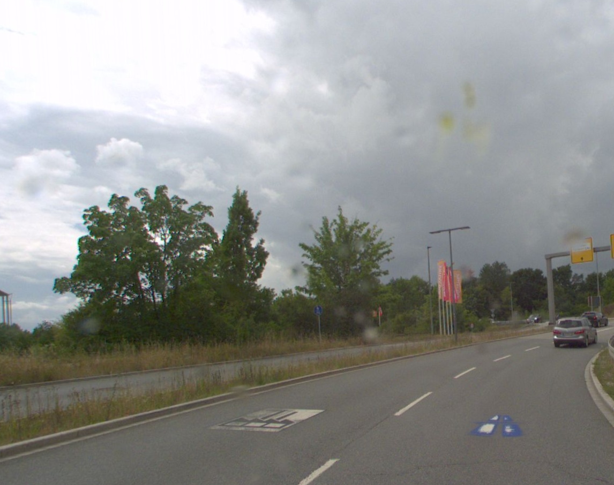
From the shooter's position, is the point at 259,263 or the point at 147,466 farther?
the point at 259,263

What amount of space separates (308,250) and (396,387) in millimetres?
30971

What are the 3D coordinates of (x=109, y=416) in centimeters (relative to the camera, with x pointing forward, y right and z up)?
(889, -292, -270)

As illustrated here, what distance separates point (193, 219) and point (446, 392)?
20786 millimetres

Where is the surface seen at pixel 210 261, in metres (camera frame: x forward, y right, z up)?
(30.41, -4.73, -1.12)

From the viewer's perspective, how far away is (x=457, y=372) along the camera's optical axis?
1532cm

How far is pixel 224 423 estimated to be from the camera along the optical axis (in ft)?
28.2

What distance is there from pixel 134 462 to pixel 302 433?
216 centimetres

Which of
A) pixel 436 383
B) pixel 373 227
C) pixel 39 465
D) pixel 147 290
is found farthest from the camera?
pixel 373 227

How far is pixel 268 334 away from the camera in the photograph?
111 ft

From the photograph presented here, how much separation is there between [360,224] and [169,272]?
1687 cm

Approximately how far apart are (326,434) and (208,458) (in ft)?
5.54

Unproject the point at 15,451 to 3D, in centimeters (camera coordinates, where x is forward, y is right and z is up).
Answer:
(709, -332, -251)

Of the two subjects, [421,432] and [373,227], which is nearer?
[421,432]

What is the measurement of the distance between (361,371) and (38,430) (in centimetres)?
963

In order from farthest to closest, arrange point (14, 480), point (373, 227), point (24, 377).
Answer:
point (373, 227) > point (24, 377) > point (14, 480)

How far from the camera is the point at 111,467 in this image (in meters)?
6.11

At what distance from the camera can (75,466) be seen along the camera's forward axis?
6.30 m

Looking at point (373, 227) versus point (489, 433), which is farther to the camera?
point (373, 227)

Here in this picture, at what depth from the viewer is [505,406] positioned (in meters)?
8.75

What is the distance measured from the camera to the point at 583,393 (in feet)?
32.4

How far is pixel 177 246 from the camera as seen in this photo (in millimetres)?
29207

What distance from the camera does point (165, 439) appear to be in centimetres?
760
